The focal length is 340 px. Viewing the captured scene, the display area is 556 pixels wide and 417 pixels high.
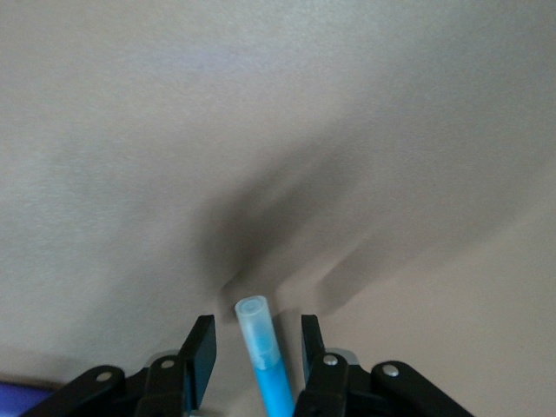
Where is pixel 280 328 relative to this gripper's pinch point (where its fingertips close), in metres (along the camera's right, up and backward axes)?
(0.011, -0.002, -0.010)

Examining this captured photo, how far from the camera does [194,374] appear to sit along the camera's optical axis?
0.122m

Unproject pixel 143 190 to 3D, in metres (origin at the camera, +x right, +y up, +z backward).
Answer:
(-0.059, 0.008, -0.144)

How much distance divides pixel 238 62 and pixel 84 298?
0.424 feet

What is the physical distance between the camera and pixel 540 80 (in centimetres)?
14.3

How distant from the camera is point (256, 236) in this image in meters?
0.156

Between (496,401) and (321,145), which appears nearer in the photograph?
(321,145)

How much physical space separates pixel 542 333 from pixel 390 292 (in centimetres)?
10.0

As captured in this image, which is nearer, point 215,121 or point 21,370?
point 215,121

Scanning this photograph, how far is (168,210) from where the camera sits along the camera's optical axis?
0.486 ft

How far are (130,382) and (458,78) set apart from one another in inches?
6.72

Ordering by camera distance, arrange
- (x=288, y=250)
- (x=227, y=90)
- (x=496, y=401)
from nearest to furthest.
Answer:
(x=227, y=90) → (x=288, y=250) → (x=496, y=401)

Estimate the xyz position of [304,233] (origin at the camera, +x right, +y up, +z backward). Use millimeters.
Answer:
(11, -11, -157)

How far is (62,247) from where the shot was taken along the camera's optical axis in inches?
5.89

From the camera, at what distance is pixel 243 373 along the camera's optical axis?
18.2 centimetres

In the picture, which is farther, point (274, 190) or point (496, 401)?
point (496, 401)

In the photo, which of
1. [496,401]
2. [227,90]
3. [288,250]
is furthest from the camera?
[496,401]

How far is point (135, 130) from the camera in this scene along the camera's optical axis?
136 millimetres

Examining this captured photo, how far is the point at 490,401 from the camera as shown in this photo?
0.678ft

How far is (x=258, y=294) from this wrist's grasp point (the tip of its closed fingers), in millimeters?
18

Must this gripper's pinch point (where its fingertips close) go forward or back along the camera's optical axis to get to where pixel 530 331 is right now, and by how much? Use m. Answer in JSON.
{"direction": "forward", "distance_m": 0.026}

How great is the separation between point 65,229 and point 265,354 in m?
0.108

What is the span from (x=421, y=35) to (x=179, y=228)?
0.130 m

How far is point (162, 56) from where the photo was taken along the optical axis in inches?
5.02

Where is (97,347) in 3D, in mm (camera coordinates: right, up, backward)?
(-92, -70, -169)

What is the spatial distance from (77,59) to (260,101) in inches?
2.76

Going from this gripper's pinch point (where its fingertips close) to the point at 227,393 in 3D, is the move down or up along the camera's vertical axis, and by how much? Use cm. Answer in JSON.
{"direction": "down", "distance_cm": 4.3}
